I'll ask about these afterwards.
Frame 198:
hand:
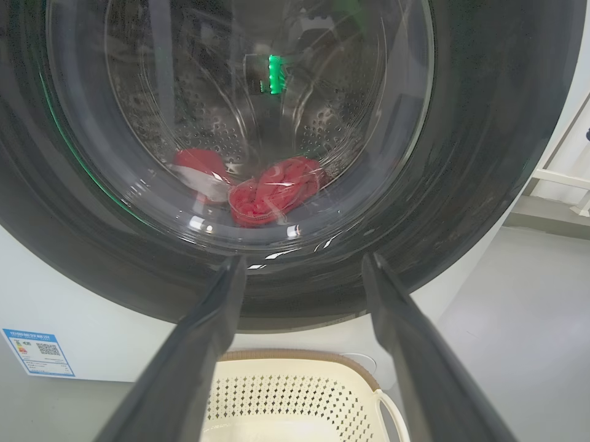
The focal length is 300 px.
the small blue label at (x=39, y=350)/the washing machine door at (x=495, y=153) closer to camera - The washing machine door.
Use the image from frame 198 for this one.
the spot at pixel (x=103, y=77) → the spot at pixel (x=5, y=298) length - 29 cm.
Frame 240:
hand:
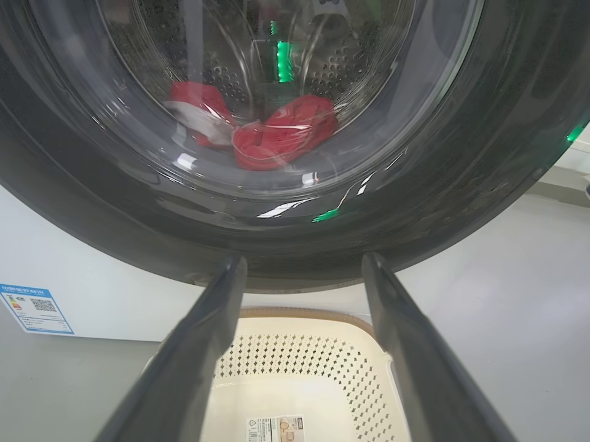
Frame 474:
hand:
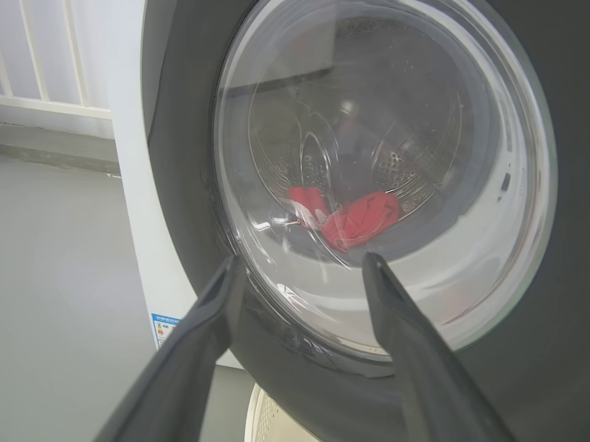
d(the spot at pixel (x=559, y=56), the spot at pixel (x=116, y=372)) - 78 cm.
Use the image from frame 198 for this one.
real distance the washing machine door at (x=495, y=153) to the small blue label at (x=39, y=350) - 59 cm.
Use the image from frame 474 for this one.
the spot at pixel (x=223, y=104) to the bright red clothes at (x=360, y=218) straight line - 24 cm.
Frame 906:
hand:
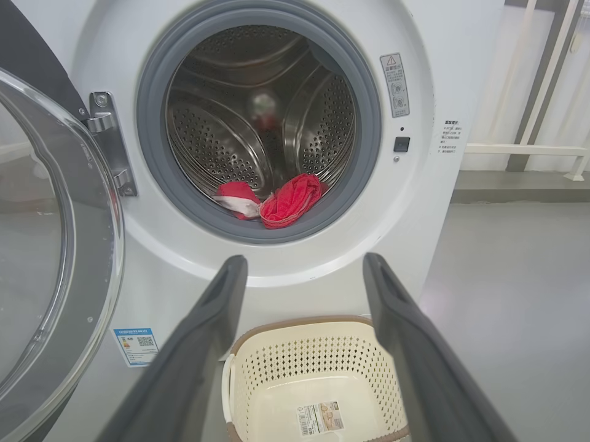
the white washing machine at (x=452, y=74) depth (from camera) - 37 cm.
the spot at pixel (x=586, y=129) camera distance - 132 cm.
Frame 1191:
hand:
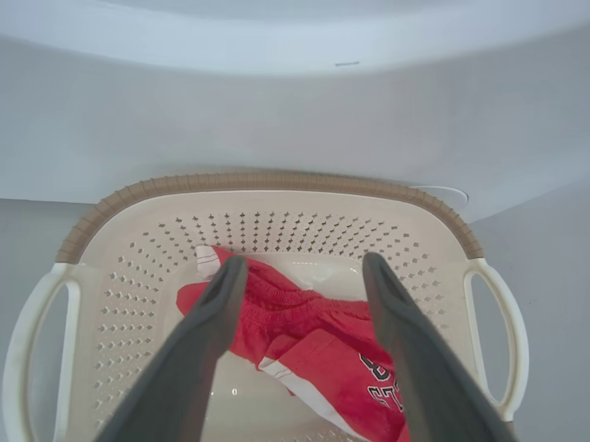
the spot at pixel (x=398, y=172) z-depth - 22 cm.
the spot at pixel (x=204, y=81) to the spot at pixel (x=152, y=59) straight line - 2 cm.
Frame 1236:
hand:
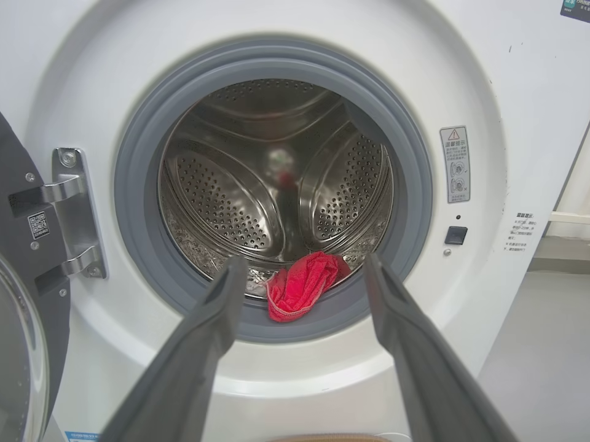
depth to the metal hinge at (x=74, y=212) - 28 cm.
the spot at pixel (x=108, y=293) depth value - 34 cm.
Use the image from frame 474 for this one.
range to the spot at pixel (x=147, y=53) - 28 cm.
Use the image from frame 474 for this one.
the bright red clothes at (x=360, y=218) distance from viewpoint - 43 cm.
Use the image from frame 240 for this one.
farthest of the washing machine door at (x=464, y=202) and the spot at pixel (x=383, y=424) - The spot at pixel (x=383, y=424).
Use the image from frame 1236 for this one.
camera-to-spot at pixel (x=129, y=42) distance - 24 cm.
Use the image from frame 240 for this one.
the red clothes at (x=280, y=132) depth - 32 cm.
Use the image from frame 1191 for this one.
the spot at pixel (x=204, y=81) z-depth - 14 cm.
